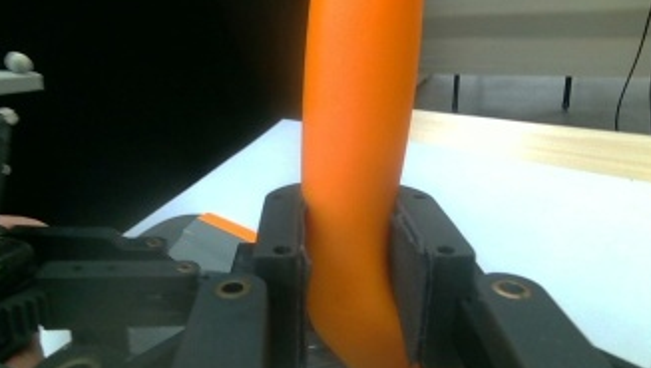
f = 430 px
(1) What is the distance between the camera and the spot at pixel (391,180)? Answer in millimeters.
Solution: 93 mm
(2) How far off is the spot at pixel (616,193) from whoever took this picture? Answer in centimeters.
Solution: 32.9 cm
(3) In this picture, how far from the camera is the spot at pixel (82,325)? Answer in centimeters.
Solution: 13.6 cm
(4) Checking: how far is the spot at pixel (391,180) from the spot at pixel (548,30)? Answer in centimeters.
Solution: 142.4 cm
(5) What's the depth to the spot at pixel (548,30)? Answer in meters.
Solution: 1.290 m
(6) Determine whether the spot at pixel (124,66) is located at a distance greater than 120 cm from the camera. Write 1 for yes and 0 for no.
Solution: 0
